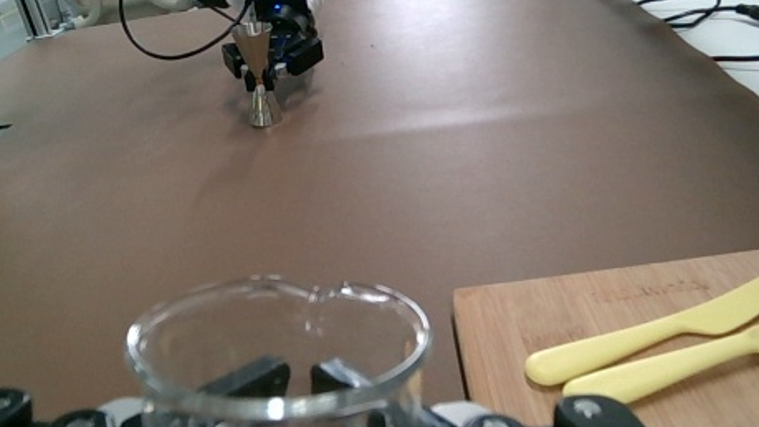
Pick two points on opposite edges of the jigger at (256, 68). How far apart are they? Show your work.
Real span ≈ 12.4 cm
Opposite edges: (251, 21), (263, 127)
Span in the image = √((263 − 251)² + (127 − 21)²) = 107 px
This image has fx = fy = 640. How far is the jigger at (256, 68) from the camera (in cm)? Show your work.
Distance from the camera = focal length × real span ÷ span in the image = 640 × 12.4 ÷ 107 = 74.2 cm
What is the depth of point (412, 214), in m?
0.538
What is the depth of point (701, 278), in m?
0.387
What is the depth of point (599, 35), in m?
0.852
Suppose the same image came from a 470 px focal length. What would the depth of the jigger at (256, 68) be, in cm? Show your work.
Distance from the camera = focal length × real span ÷ span in the image = 470 × 12.4 ÷ 107 = 54.5 cm
